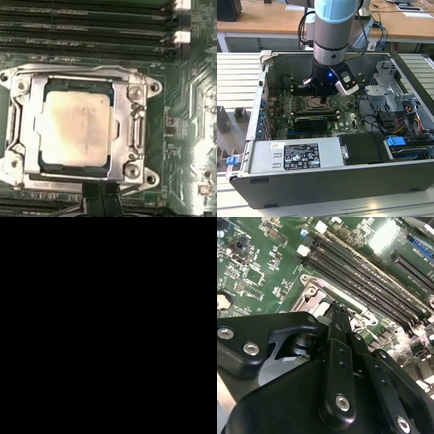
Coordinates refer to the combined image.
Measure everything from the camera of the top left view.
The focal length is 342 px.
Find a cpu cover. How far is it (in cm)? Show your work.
Location: (26, 126)
Opposite edges: (72, 191), (76, 66)
Size in pixels = sqrt((76 - 72)**2 + (191 - 66)**2) = 125 px
Physical size ~ 7.5 cm
Depth = focal length * physical size / size in pixels = 342 * 7.5 / 125 = 20.5 cm
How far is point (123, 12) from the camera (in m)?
0.218
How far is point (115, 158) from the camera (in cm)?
19.9
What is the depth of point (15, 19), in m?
0.216
